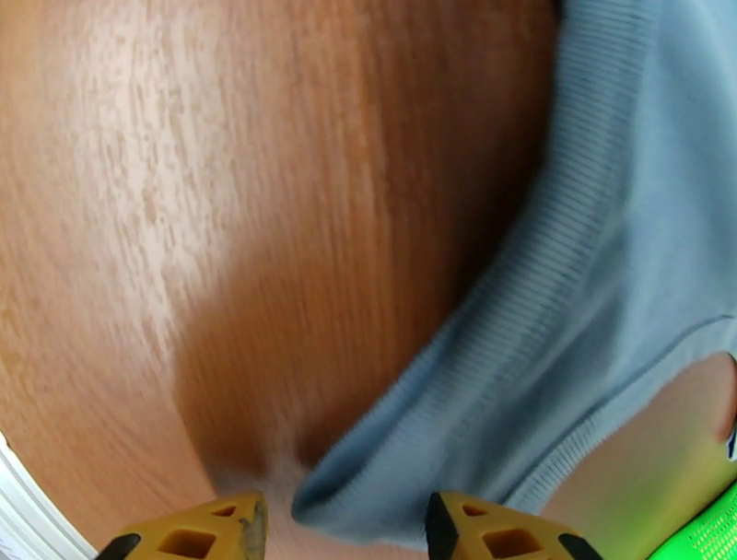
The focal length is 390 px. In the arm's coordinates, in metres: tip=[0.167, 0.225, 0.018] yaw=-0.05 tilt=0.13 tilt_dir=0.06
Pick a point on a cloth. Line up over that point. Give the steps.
Cloth: at (607, 290)
Where the gripper would land: (367, 486)
Gap right in the picture ≈ 0.054 m
Gap up in the picture ≈ 0.053 m
Picture right, in the arm's axes = (cos(yaw), sin(yaw)) = (cos(-0.05), sin(-0.05)) = (0.999, -0.050)
Picture up, in the arm's axes = (-sin(yaw), cos(yaw)) = (0.050, 0.999)
Move = gap right × picture right + gap up × picture up = 0.054 × (0.999, -0.050) + 0.053 × (0.050, 0.999) = (0.057, 0.050) m
Goal = tip + move = (0.167, 0.225) + (0.057, 0.050) = (0.224, 0.275) m
Distance to move = √(0.057² + 0.050²) = 0.076 m
Lined up already (within 0.02 m)? 0.076 ≥ 0.02, so no
